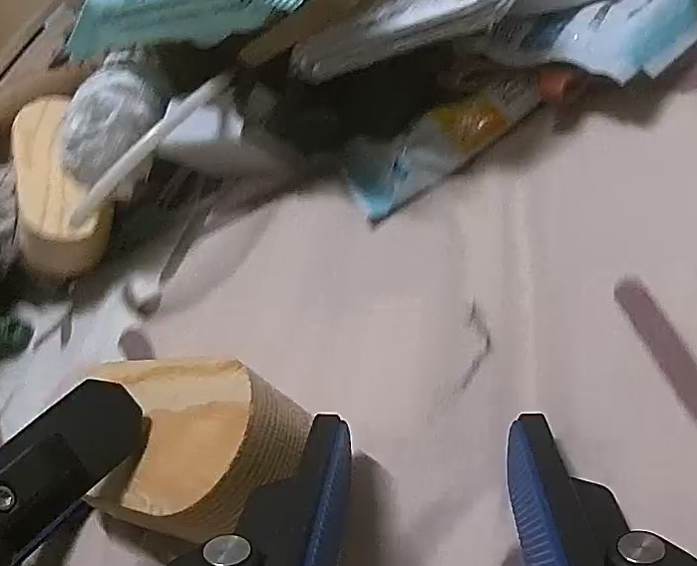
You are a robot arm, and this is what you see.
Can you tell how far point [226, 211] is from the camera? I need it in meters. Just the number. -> 0.232
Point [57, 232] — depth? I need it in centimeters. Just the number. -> 22.8
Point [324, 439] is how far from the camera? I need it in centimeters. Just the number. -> 11.3
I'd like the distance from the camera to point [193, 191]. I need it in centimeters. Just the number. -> 26.2
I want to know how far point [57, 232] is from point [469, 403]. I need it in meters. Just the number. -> 0.182
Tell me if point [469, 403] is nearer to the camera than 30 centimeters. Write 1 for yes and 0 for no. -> 1
